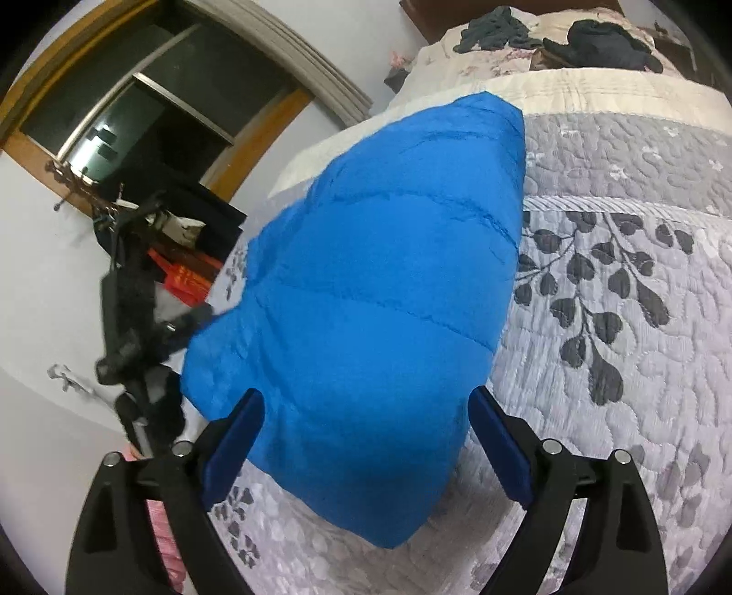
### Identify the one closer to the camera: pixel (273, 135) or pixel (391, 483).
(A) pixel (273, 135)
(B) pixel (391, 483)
(B)

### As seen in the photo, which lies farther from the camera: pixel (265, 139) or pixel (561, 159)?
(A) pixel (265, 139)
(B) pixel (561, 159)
(A)

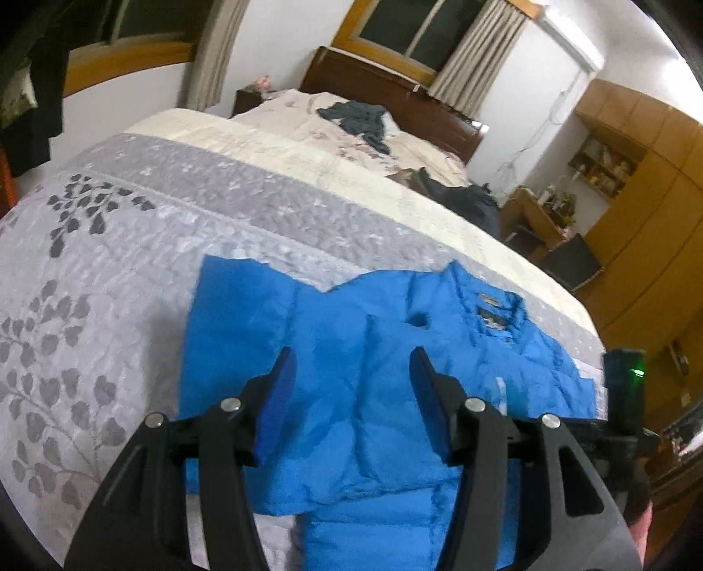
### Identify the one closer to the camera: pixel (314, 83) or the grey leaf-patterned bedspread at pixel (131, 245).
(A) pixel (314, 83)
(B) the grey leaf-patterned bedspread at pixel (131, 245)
(B)

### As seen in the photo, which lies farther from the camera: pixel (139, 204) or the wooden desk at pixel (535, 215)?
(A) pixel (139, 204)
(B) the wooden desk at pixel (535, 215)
(B)

